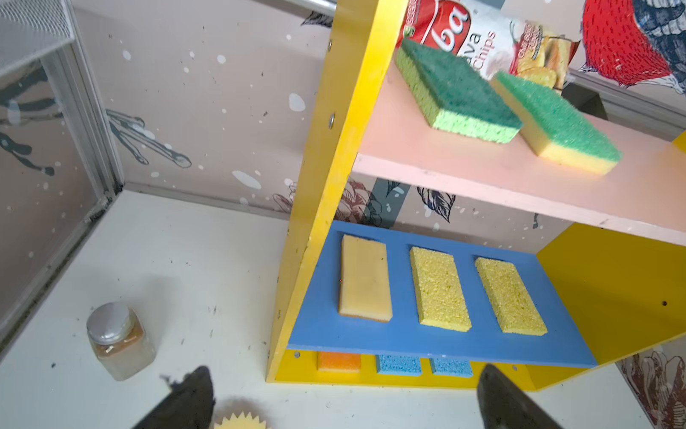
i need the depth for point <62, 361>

Looks like 38.7 cm.

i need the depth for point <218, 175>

Looks like 62.5 cm.

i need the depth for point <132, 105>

Looks like 51.8 cm.

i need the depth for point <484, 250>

Looks like 55.1 cm.

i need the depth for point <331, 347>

Looks like 35.6 cm.

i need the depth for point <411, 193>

Looks like 67.6 cm.

